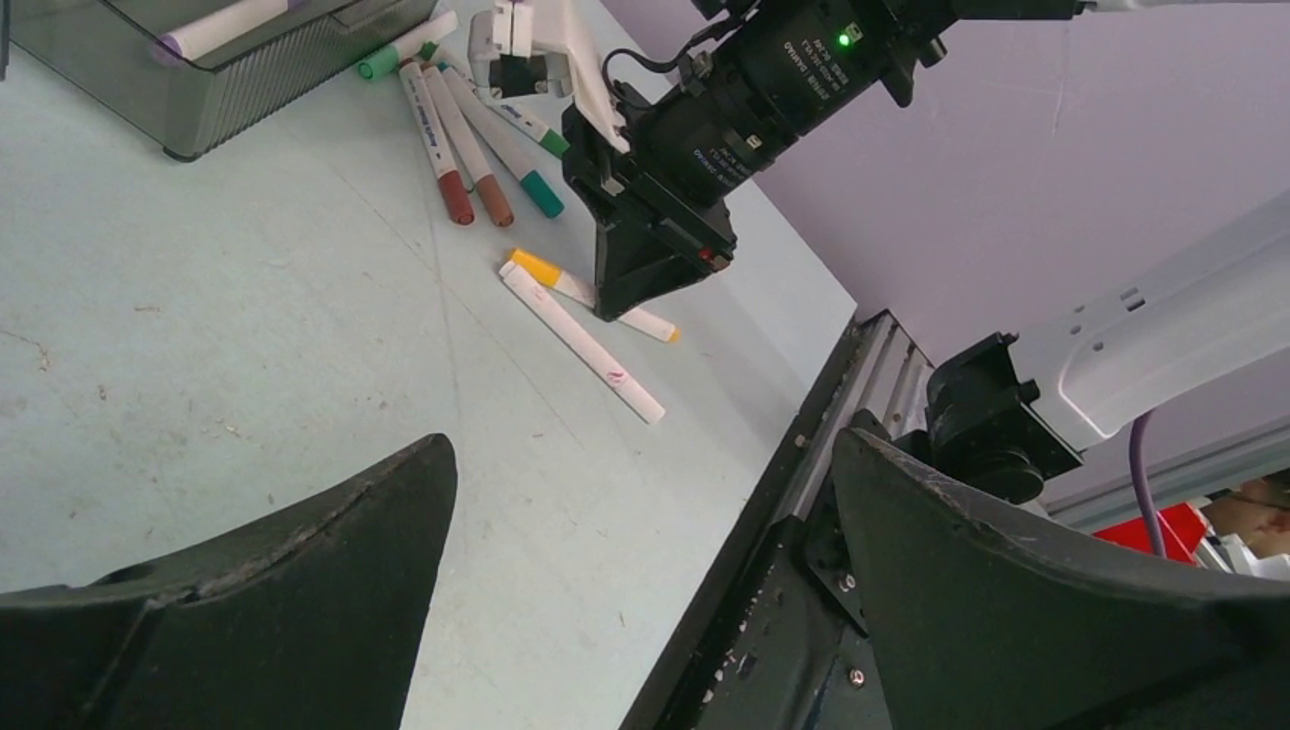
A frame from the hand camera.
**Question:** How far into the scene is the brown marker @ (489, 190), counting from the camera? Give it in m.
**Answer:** 0.383 meters

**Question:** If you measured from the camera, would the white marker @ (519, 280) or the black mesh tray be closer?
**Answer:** the black mesh tray

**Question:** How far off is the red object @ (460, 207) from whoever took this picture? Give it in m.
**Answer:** 0.360 meters

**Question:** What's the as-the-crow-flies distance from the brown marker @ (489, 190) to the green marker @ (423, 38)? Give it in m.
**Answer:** 0.126 meters

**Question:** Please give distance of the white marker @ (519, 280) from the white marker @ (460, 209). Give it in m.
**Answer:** 0.051 meters

